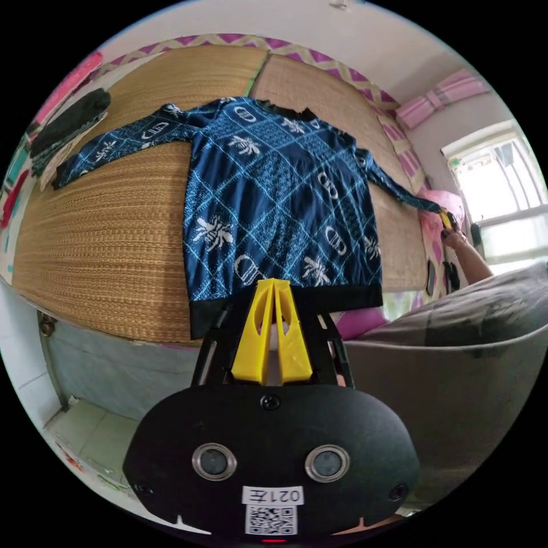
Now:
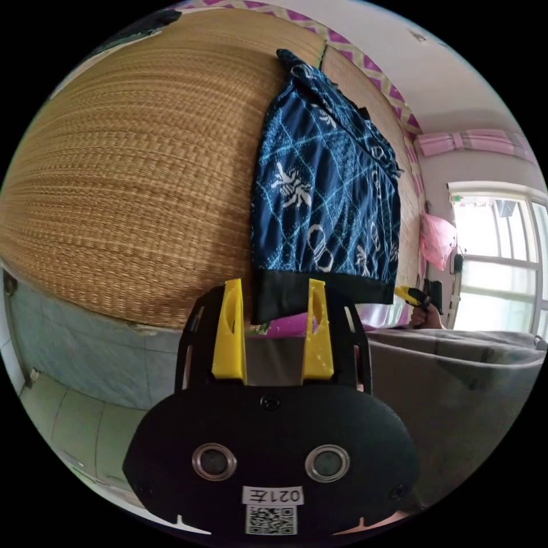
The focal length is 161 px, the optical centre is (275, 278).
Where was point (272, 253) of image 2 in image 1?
[197, 289]
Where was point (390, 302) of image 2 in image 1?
[379, 304]
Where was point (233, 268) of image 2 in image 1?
[179, 302]
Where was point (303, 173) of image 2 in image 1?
[224, 216]
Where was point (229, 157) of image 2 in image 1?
[165, 229]
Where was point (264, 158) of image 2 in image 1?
[186, 220]
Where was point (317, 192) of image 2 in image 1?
[241, 226]
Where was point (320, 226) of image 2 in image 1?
[246, 255]
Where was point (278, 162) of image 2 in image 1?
[199, 217]
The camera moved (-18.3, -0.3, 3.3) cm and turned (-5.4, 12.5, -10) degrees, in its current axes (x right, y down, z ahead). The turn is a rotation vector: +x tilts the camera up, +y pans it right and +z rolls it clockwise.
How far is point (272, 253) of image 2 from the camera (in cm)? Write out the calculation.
In image 1: (197, 289)
Lens distortion: small
Corrected for the turn = (197, 289) rotated by (5.4, -12.5, 10) degrees = (148, 255)
Disparity in x = 148 − 272 = -124 px
Pixels from centre = 148 − 275 = -127 px
Depth = (focal length × move right − pixels from centre × move ahead) / disparity = (161 × (-18.3) − (-127) × 3.3) / (-124) = (-2946.3 − (-419.1)) / (-124) = -2527.2 / (-124) = 20.4 cm
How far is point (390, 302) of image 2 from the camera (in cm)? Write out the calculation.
In image 1: (379, 304)
Lens distortion: too large to triangulate
Depth ≈ 45.7 cm
